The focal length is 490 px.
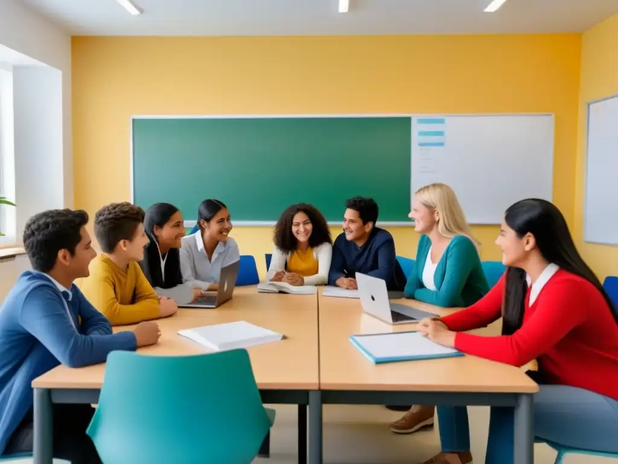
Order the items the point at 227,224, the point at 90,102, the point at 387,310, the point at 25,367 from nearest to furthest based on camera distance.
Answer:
the point at 25,367, the point at 387,310, the point at 227,224, the point at 90,102

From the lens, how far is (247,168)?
14.7 ft

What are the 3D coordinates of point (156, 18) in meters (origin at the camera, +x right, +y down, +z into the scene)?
(-1.24, -1.73, 3.96)

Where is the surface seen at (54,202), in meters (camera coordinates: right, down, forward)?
(-2.26, -0.27, 4.34)

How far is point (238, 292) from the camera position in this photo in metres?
2.75

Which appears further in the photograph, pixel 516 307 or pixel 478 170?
pixel 478 170

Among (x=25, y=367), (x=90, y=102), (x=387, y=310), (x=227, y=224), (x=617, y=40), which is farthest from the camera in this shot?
(x=90, y=102)

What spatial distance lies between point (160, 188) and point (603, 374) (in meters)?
3.84

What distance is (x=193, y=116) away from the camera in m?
4.42

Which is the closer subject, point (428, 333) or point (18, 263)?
point (428, 333)

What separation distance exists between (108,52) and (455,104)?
124 inches

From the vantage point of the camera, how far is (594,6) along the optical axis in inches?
146

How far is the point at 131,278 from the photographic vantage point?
6.99 ft

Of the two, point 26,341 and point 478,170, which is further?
point 478,170

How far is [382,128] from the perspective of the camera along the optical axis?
173 inches

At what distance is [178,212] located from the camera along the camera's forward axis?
2707mm

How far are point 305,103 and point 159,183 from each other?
1.52m

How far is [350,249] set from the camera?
3184 mm

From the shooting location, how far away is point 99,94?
4457 mm

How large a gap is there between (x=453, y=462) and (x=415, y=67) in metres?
3.37

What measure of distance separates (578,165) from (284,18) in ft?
9.37

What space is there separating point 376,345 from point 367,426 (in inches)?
47.3

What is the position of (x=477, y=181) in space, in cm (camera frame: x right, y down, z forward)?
(151, -45, 439)
